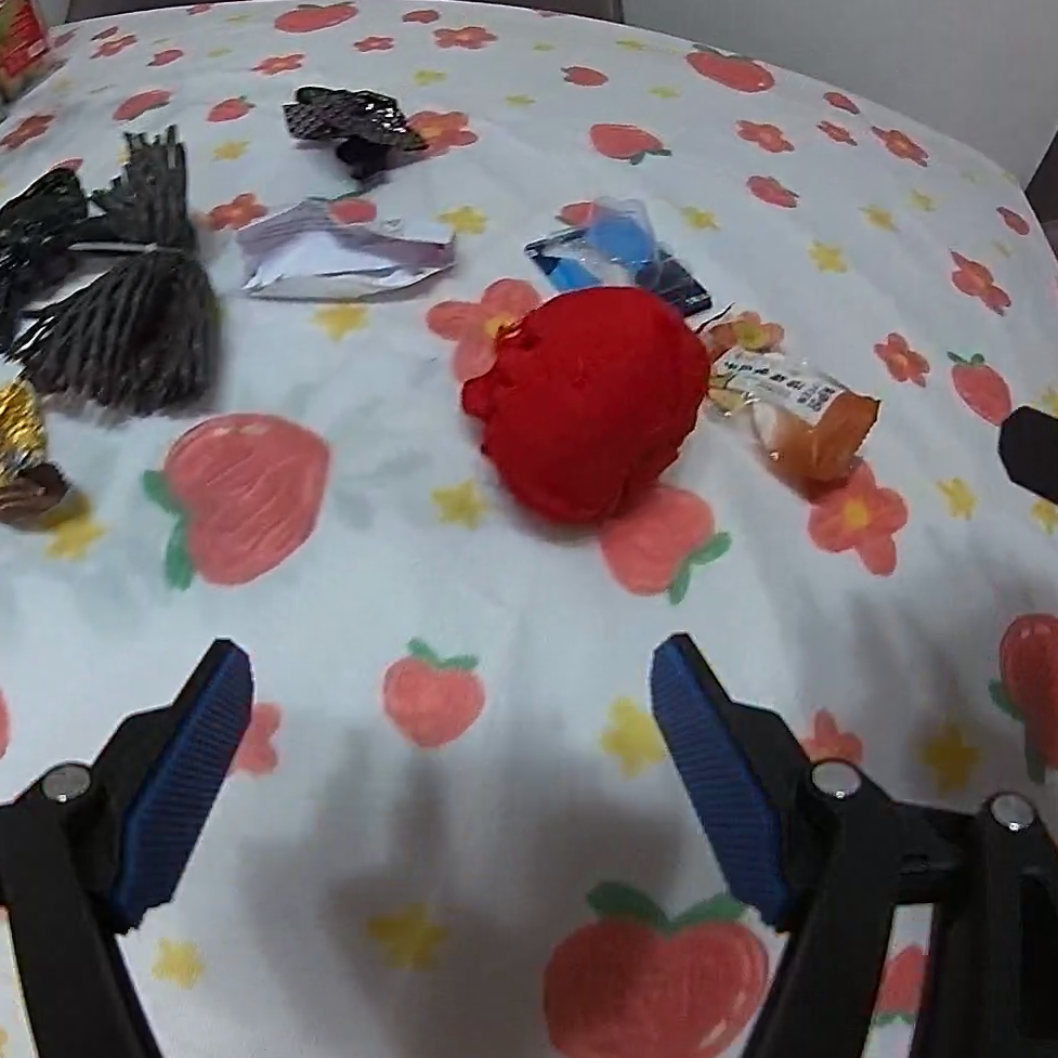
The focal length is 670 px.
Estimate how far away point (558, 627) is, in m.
0.226
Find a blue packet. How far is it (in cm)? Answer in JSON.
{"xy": [621, 260], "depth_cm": 31.1}
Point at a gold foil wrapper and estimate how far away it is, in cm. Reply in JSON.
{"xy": [20, 460], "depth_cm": 24.9}
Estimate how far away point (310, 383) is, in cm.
28.2
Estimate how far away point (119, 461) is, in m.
0.264
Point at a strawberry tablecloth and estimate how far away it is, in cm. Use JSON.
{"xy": [339, 601], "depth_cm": 23.3}
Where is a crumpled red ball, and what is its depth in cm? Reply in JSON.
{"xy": [588, 406], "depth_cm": 19.2}
